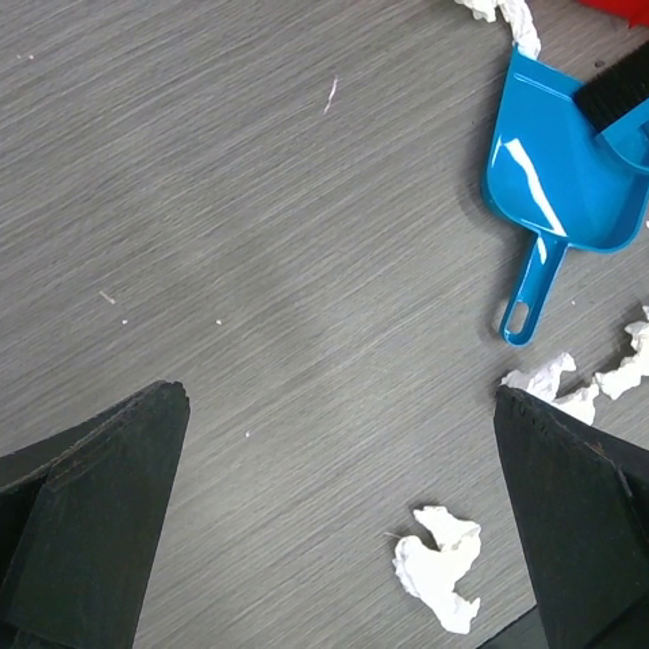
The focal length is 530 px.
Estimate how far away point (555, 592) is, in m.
0.11
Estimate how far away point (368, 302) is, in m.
0.34
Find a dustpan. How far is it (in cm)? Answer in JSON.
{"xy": [549, 179], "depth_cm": 35.8}
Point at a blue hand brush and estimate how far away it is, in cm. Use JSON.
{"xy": [634, 95], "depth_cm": 35.7}
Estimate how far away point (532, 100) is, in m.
0.35
